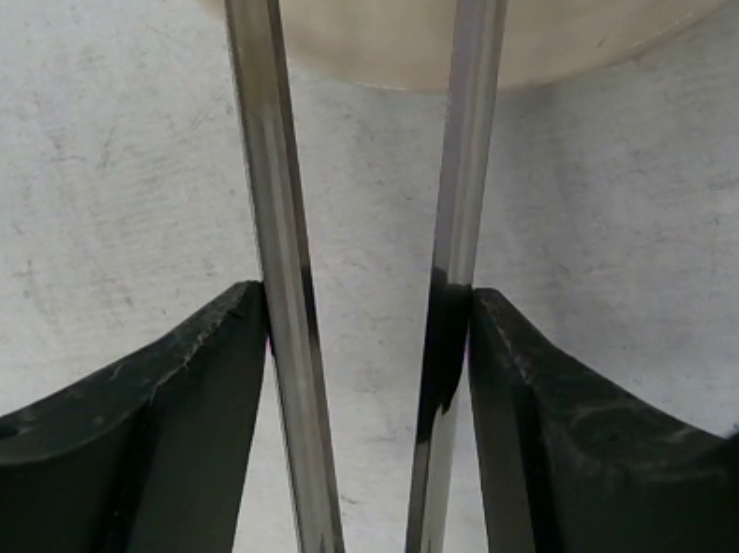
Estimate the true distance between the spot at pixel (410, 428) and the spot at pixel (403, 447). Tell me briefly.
Around 0.8 centimeters, point to point.
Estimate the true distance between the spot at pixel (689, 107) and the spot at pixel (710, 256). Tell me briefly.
Around 3.7 centimeters, point to point.
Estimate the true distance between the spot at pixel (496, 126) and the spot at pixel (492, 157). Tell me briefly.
Around 0.8 centimeters, point to point.
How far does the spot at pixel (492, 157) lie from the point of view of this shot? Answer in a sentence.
The camera is 18.6 centimeters from the spot at pixel (492, 157).
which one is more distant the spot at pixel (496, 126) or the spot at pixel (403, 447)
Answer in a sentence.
That would be the spot at pixel (403, 447).
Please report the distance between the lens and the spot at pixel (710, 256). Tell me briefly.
Roughly 17.3 centimeters from the viewpoint.
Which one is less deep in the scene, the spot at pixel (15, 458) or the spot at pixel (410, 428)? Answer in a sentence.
The spot at pixel (15, 458) is nearer the lens.
